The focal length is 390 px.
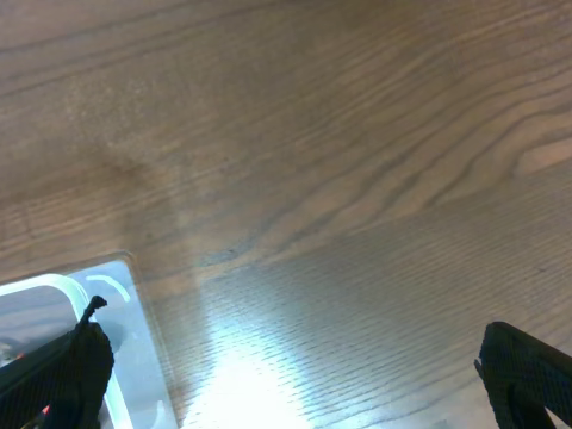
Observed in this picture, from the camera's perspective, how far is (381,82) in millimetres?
308

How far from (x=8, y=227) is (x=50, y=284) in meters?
0.058

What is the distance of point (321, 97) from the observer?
12.20 inches

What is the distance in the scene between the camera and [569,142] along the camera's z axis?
0.311m

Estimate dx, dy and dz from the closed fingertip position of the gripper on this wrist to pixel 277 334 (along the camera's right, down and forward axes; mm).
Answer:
(-9, 67, 232)

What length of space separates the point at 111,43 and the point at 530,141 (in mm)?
349

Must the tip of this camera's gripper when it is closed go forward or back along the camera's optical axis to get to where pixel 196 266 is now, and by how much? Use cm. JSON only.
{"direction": "forward", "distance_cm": 22.8}

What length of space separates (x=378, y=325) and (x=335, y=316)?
0.122ft

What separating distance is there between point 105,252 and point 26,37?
182mm

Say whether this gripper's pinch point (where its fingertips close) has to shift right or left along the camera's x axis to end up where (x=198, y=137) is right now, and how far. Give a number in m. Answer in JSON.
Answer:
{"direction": "left", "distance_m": 0.072}

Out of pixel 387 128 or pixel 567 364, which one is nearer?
pixel 567 364

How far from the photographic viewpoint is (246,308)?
325 mm

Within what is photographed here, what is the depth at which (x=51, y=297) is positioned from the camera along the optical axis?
326 millimetres

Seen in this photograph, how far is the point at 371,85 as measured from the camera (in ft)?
1.012

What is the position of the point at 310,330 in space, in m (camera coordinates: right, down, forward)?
(0.021, 0.098, 0.326)

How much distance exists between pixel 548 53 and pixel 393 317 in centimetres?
25.0

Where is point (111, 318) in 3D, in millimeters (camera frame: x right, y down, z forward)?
(-147, 88, 327)

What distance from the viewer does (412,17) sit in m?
0.304

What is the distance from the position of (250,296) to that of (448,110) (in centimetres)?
22.2

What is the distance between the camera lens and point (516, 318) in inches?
12.71

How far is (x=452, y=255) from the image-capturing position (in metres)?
0.319

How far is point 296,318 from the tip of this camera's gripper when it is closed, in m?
0.237

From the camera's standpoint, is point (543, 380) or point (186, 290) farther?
point (186, 290)

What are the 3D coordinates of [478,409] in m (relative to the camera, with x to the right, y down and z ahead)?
(0.167, 0.169, 0.330)
